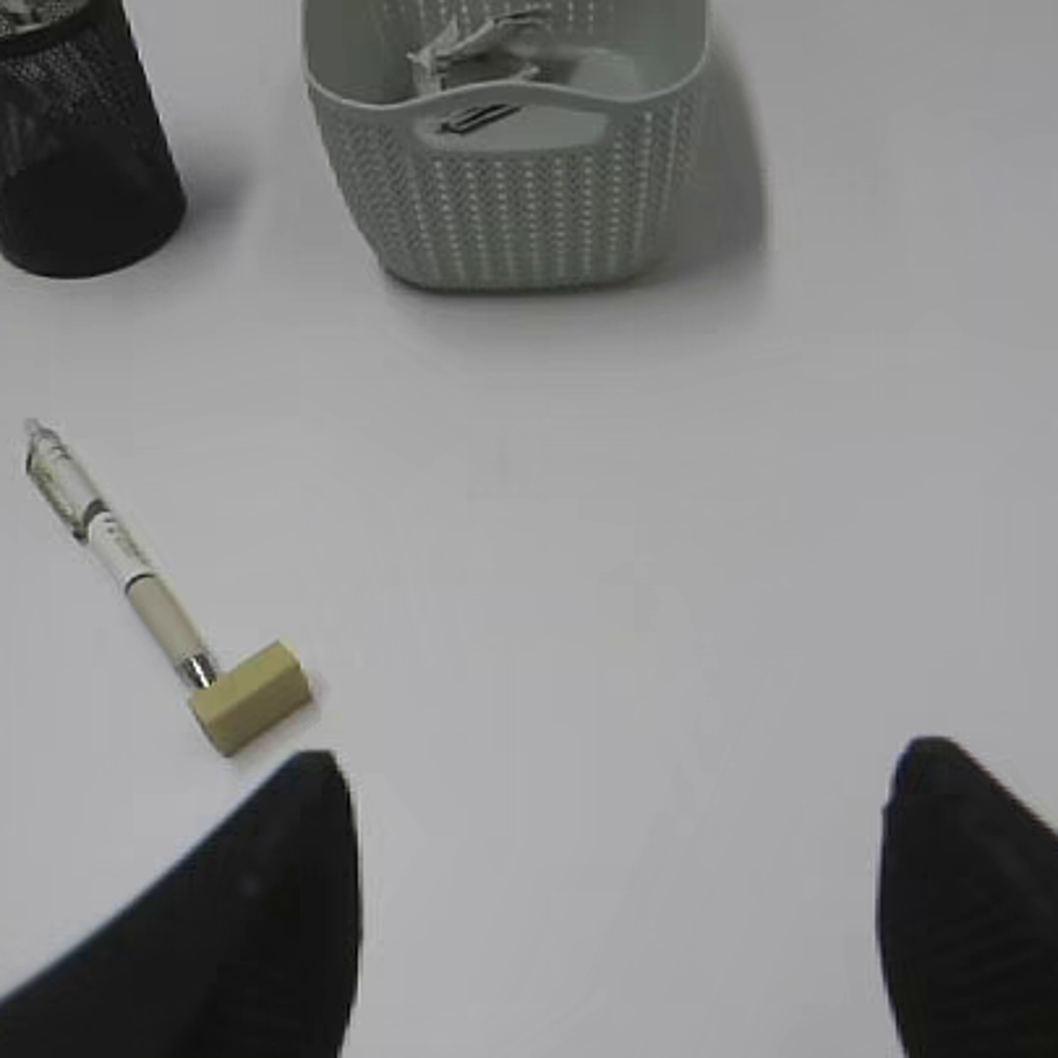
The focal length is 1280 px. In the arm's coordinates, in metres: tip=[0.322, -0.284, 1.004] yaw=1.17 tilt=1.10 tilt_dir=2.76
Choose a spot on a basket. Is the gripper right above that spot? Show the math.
Basket: at (508, 158)
Going straight down, the gripper lands: below the image
Error right in the image ≈ -0.040 m
Error up in the image ≈ 0.331 m
Image right, in the arm's axes = (cos(yaw), sin(yaw)) = (cos(1.17), sin(1.17)) = (0.390, 0.921)
Image up, in the arm's axes = (-sin(yaw), cos(yaw)) = (-0.921, 0.390)
Move = error right × image right + error up × image up = -0.040 × (0.390, 0.921) + 0.331 × (-0.921, 0.390) = (-0.320, 0.092) m
Goal = tip + move = (0.322, -0.284) + (-0.320, 0.092) = (0.002, -0.192) m
Length of the move = √((-0.320)² + 0.092²) = 0.333 m
Lined up (within 0.02 m)? 0.333 ≥ 0.02, so no
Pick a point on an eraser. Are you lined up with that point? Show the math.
Eraser: at (249, 696)
Going straight down, the gripper lands: below the image
Error right in the image ≈ -0.112 m
Error up in the image ≈ 0.150 m
Image right, in the arm's axes = (cos(yaw), sin(yaw)) = (cos(1.17), sin(1.17)) = (0.390, 0.921)
Image up, in the arm's axes = (-sin(yaw), cos(yaw)) = (-0.921, 0.390)
Move = error right × image right + error up × image up = -0.112 × (0.390, 0.921) + 0.150 × (-0.921, 0.390) = (-0.182, -0.045) m
Goal = tip + move = (0.322, -0.284) + (-0.182, -0.045) = (0.140, -0.329) m
Length of the move = √((-0.182)² + (-0.045)²) = 0.187 m
Lined up (within 0.02 m)? 0.187 ≥ 0.02, so no
